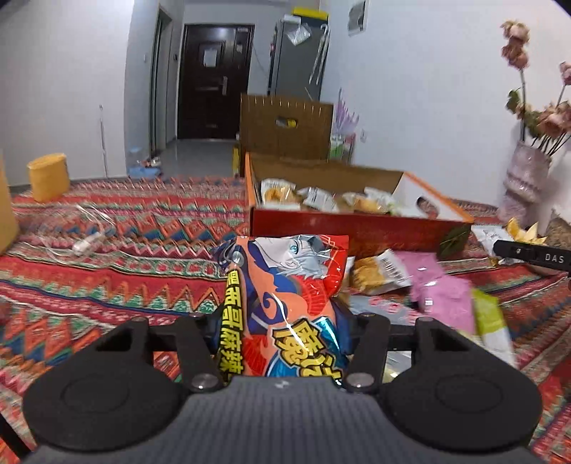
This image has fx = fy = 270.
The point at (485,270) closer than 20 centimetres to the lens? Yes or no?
No

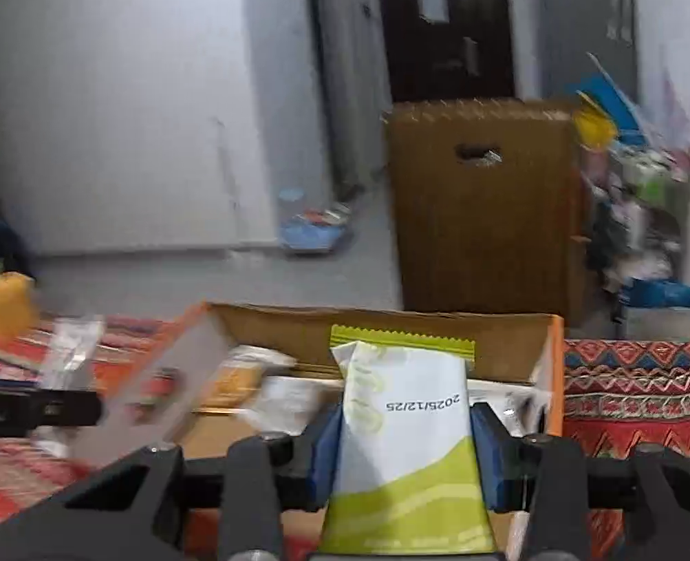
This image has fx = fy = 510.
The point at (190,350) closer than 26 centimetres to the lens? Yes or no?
No

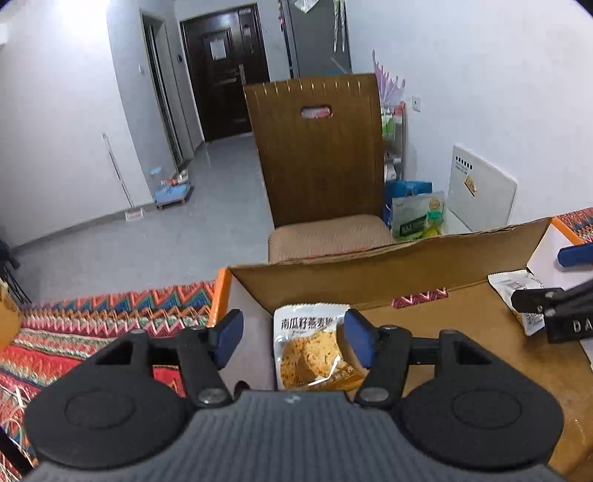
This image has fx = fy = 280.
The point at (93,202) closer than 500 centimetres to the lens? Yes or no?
Yes

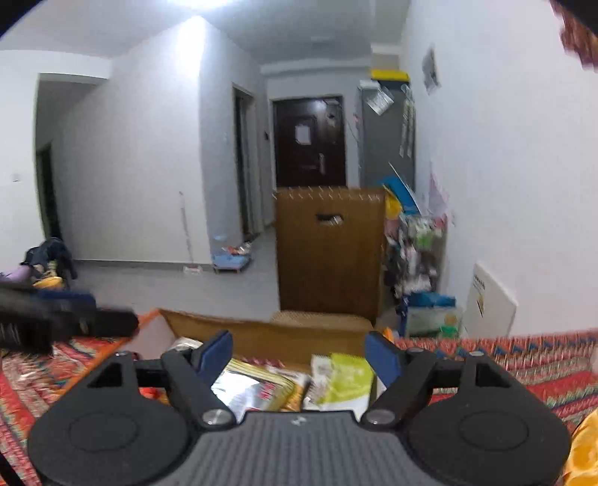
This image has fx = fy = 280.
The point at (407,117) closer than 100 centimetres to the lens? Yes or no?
No

